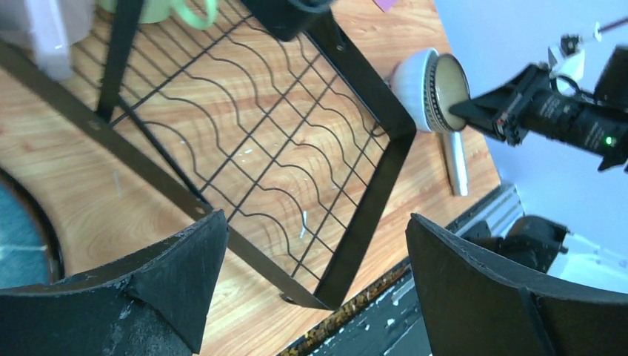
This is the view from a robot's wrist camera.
(1) Pushing it toward the image centre, which direction does the green mug at column 151, row 16 go: left or right? Format: JSON
Solution: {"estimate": "right"}
(2) If this photo were rotated a quarter turn clockwise, which part would the green mug at column 151, row 16 end up in, bottom or top? Format: JSON
Solution: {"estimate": "top"}
